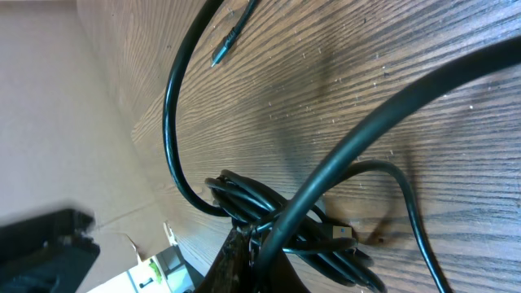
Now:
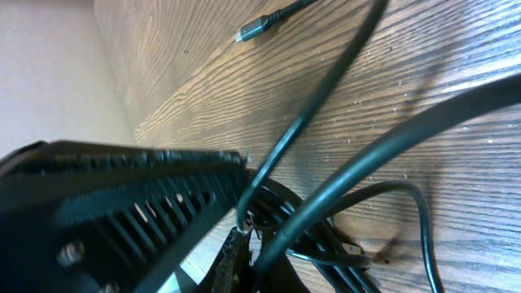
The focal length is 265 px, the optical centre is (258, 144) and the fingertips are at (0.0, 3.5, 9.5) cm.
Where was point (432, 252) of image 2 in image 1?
[422, 227]
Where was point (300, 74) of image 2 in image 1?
[280, 57]
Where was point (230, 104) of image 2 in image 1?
[216, 95]
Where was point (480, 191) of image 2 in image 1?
[465, 160]
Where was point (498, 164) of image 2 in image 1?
[481, 130]
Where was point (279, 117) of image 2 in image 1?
[264, 104]
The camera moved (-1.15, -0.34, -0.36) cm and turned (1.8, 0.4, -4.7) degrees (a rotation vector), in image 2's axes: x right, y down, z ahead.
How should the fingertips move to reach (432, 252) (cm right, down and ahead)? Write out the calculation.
In image 1: (422, 227)
Lens distortion: small
Without the rotation = (422, 227) rotated by (-1.8, -0.4, 4.7) degrees = (414, 249)
Shift in x = 414 - 432 = -18 px
Pixels from centre = 414 - 258 = 156 px
Depth = (focal length · move right - pixels from centre · move ahead) / shift = (265 · (-1.15) - 156 · (-0.36)) / (-18) = (-304.75 - (-56.16)) / (-18) = -248.59 / (-18) = 13.8 cm
Right of the camera ≈ 9.2 cm
Down from the camera ≈ 5.7 cm
From the fingertips = (right, down, depth) - fingertips = (9.2, 5.7, 13.8) - (0.0, 3.5, 9.5) = (9.2, 2.2, 4.3) cm
Would closing now pinch that exact spot? no
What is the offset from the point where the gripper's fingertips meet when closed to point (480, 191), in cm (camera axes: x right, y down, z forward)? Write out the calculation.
In image 1: (465, 160)
Lens distortion: small
Without the rotation = (465, 160) rotated by (-1.8, -0.4, 4.7) degrees = (460, 185)
Shift in x = 460 - 480 = -20 px
Pixels from centre = 460 - 258 = 202 px
Depth = (focal length · move right - pixels from centre · move ahead) / shift = (265 · (-1.15) - 202 · (-0.36)) / (-20) = (-304.75 - (-72.72)) / (-20) = -232.03 / (-20) = 11.6 cm
Right of the camera ≈ 9.9 cm
Down from the camera ≈ 2.1 cm
From the fingertips = (right, down, depth) - fingertips = (9.9, 2.1, 11.6) - (0.0, 3.5, 9.5) = (9.9, -1.4, 2.1) cm
Would closing now pinch that exact spot? no
